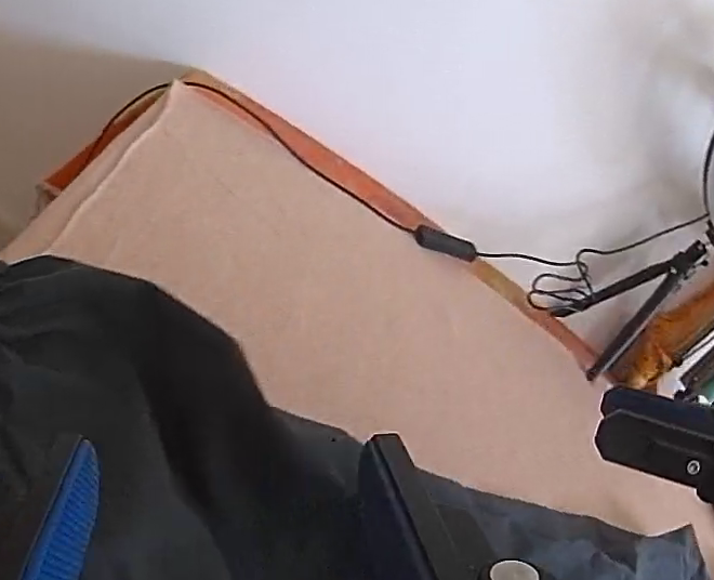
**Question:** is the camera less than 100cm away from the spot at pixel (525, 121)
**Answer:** yes

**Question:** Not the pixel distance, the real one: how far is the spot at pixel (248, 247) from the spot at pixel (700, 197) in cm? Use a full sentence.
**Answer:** A string stretched from the spot at pixel (248, 247) to the spot at pixel (700, 197) would measure 58cm.

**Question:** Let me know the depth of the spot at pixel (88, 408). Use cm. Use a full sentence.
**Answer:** From the viewpoint of this photo, the spot at pixel (88, 408) is 22cm away.

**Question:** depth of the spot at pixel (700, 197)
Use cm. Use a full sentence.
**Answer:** The spot at pixel (700, 197) appears at a camera distance of 73cm.

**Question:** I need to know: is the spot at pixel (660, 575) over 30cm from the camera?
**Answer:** yes

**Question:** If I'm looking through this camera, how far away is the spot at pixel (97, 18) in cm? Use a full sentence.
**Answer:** In this image, the depth of the spot at pixel (97, 18) is roughly 62cm.

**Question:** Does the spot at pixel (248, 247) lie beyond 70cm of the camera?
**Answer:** no

